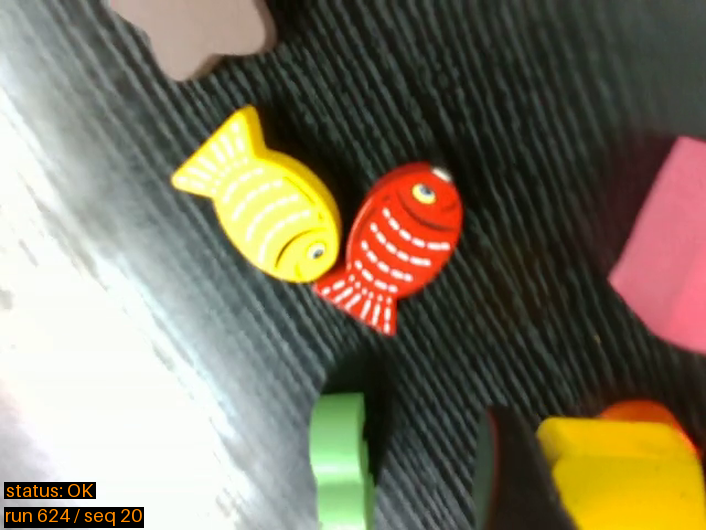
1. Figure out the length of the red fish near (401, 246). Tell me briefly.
I make the red fish near (401, 246) about 42 millimetres.
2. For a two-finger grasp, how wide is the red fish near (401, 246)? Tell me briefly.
roughly 24 millimetres
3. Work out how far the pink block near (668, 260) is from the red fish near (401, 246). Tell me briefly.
Approximately 58 millimetres.
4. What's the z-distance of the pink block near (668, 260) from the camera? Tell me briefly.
The camera is 144 millimetres from the pink block near (668, 260).
